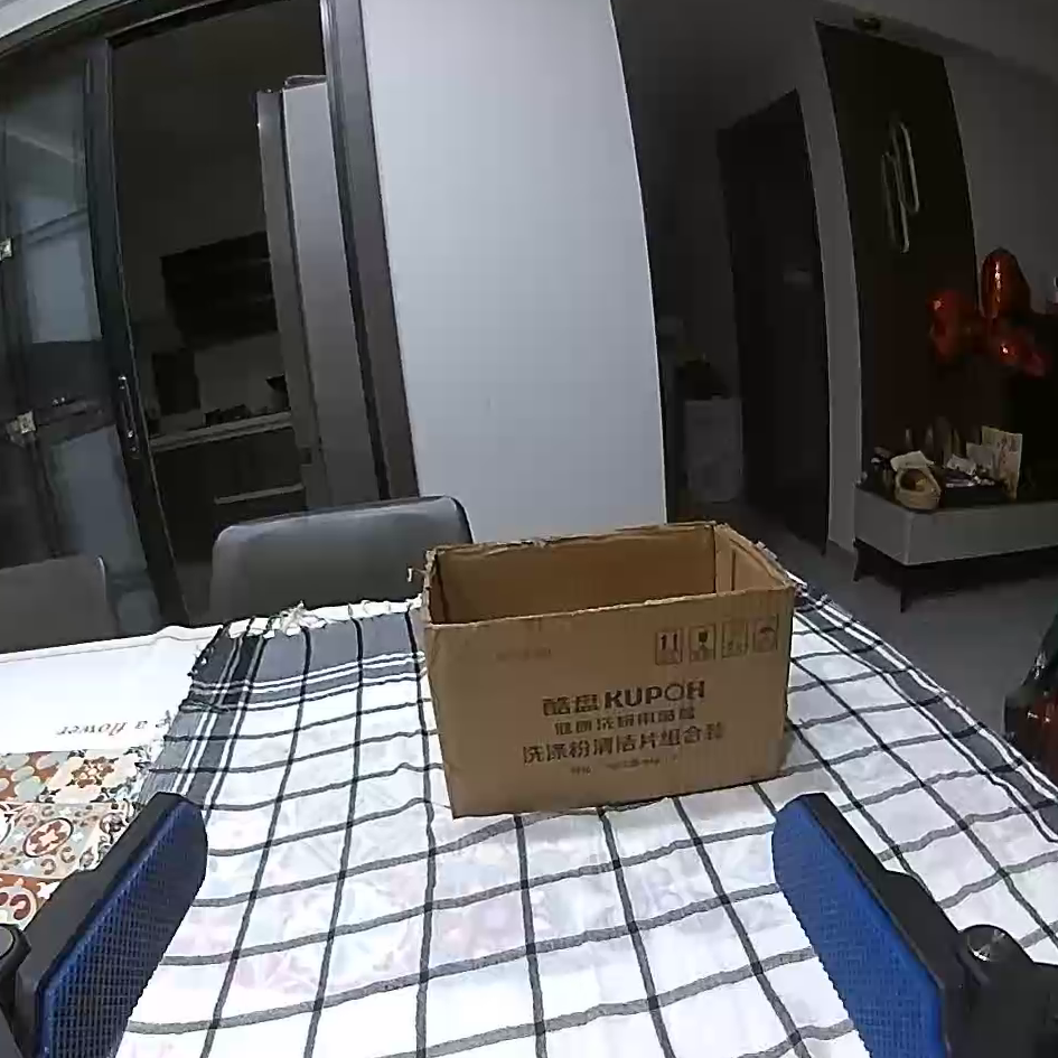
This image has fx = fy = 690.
Between the checked cloth at (476,963) and the open cardboard box at (610,672), the distance is 19 centimetres.
The scene depth at the checked cloth is 34 centimetres.
The physical width of the open cardboard box comes out to 23 centimetres.
The distance between the camera and the open cardboard box comes out to 41 centimetres.
